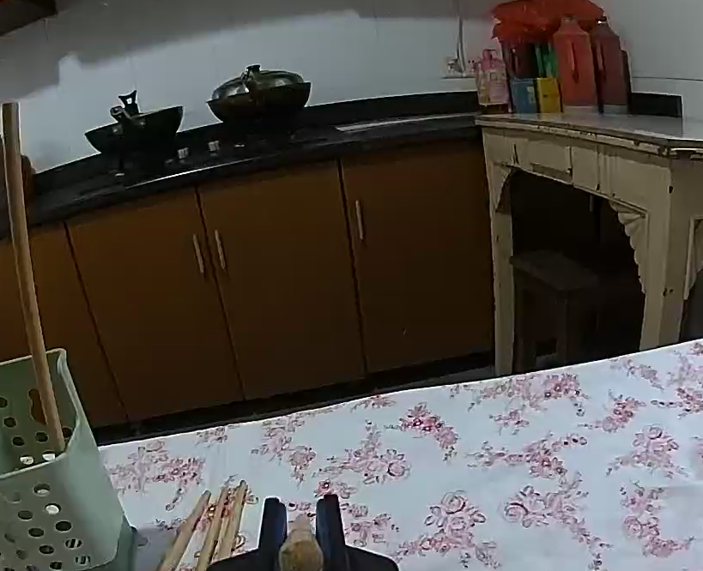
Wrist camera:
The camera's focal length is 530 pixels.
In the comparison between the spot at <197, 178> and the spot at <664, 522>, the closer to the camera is the spot at <664, 522>.
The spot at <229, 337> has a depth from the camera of 1.51 m.
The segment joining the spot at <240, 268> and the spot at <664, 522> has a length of 1.30 m.
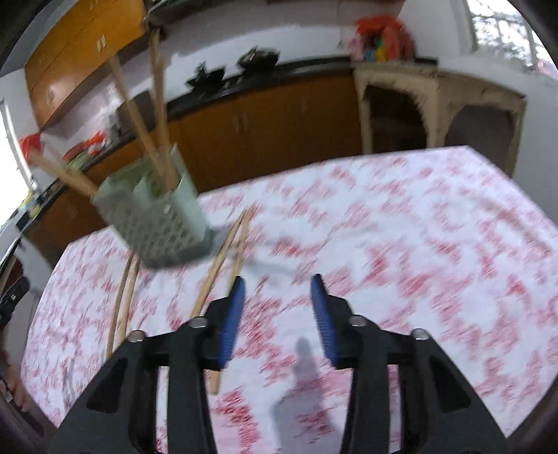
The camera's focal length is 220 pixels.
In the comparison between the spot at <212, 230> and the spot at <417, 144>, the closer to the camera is the spot at <212, 230>.
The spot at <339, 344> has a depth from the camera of 0.07 m.
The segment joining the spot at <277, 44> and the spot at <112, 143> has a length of 1.72 m.
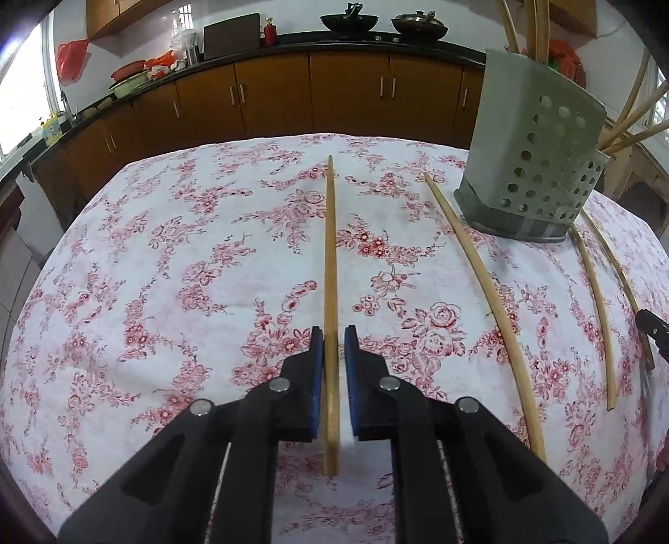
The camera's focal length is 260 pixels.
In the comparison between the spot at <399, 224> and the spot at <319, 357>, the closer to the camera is the spot at <319, 357>.
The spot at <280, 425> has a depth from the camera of 0.06 m.
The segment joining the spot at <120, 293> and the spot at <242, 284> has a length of 0.11 m.
